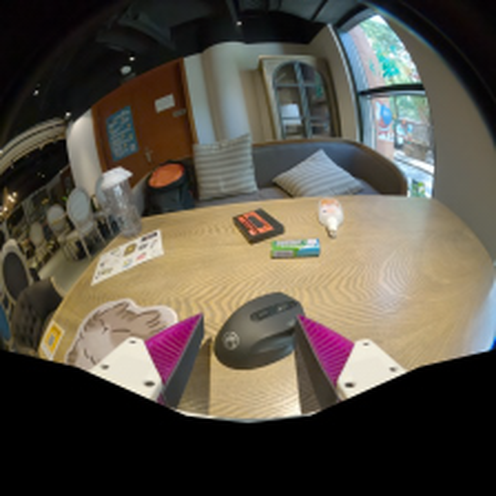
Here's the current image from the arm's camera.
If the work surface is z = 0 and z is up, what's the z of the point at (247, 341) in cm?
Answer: about 3.1 centimetres
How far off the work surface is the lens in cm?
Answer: about 21.1 centimetres
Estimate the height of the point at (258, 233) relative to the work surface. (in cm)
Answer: about 1.5 centimetres
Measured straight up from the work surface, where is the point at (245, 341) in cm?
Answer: about 3.1 centimetres
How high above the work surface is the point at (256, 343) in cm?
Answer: about 2.9 centimetres
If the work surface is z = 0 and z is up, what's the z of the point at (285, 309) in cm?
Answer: about 3.0 centimetres
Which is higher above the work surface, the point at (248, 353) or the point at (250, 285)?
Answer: the point at (248, 353)
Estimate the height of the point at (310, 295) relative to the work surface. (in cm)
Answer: about 0.0 centimetres
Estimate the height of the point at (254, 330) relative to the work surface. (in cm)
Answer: about 3.4 centimetres
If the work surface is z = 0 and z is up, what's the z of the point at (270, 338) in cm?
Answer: about 2.9 centimetres
